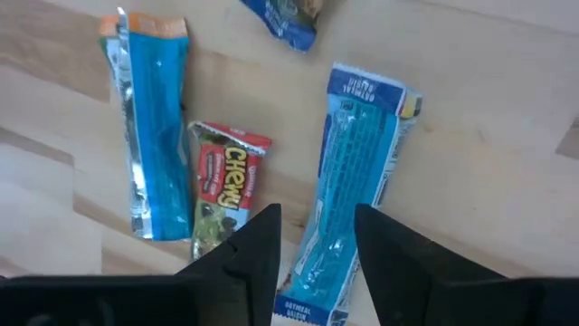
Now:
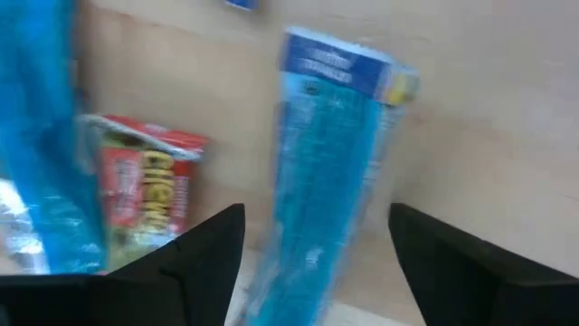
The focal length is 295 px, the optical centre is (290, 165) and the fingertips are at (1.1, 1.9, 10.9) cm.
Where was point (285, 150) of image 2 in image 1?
[327, 147]
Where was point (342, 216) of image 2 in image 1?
[366, 197]
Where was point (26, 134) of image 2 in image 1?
[152, 135]
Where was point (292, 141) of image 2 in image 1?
[331, 142]
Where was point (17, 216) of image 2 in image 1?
[139, 190]
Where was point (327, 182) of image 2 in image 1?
[356, 172]
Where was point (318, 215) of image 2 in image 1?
[348, 196]
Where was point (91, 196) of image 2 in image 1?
[185, 180]
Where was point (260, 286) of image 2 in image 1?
[302, 252]
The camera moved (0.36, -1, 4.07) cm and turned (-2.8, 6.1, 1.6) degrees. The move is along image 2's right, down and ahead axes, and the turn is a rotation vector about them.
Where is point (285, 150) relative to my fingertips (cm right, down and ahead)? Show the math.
Same point in image 1: (327, 147)
Lens distortion: small
Without the rotation = (327, 147) rotated by (2.8, -6.1, -1.6) degrees = (295, 132)
Shift in y = 132 - 150 = -18 px
Pixels from centre = 132 - 165 = -33 px
Depth = (focal length * move down - pixels from centre * move ahead) / shift = (295 * (-1) - (-33) * 4.07) / (-18) = (-295 - (-134.31)) / (-18) = -160.69 / (-18) = 8.9 cm
Right of the camera = (x - centre x) * depth / focal length = (285 - 290) * 8.9 / 295 = -0.2 cm
Down from the camera = (y - centre y) * depth / focal length = (150 - 165) * 8.9 / 295 = -0.5 cm
Offset = (right, down, depth) - fingertips = (-0.2, -0.5, 8.9) - (1.1, 1.9, 10.9) = (-1.3, -2.4, -2.0) cm
Between the fingers? no
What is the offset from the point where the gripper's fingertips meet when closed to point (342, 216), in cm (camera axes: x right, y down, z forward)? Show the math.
Same point in image 1: (366, 197)
Lens distortion: small
Without the rotation = (366, 197) rotated by (2.8, -6.1, -1.6) degrees = (334, 180)
Shift in y = 180 - 216 = -36 px
Pixels from centre = 180 - 165 = 15 px
Depth = (focal length * move down - pixels from centre * move ahead) / shift = (295 * (-1) - 15 * 4.07) / (-36) = (-295 - 61.05) / (-36) = -356.05 / (-36) = 9.9 cm
Right of the camera = (x - centre x) * depth / focal length = (342 - 290) * 9.9 / 295 = 1.7 cm
Down from the camera = (y - centre y) * depth / focal length = (216 - 165) * 9.9 / 295 = 1.7 cm
Offset = (right, down, depth) - fingertips = (1.7, 1.7, 9.9) - (1.1, 1.9, 10.9) = (0.6, -0.2, -1.0) cm
Between the fingers? yes
